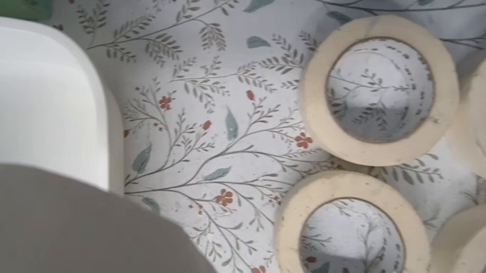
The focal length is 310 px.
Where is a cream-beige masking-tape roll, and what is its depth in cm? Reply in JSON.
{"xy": [380, 86], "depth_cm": 28.9}
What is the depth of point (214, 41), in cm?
31.6
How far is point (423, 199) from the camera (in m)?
0.28
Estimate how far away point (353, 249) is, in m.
0.29
